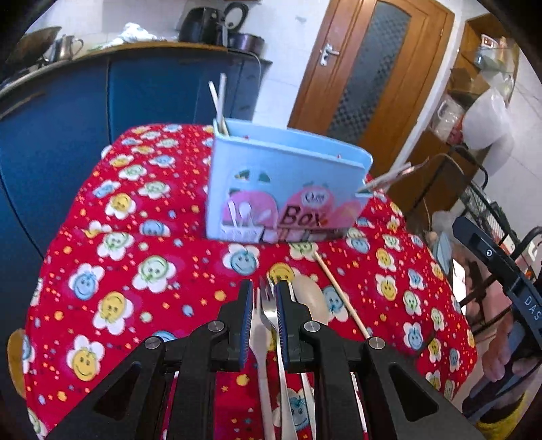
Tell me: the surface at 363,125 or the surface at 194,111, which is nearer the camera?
the surface at 194,111
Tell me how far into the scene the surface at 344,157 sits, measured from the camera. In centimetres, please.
24.7 cm
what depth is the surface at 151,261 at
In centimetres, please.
17.6 cm
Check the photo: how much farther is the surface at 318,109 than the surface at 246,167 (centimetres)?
112.6 cm
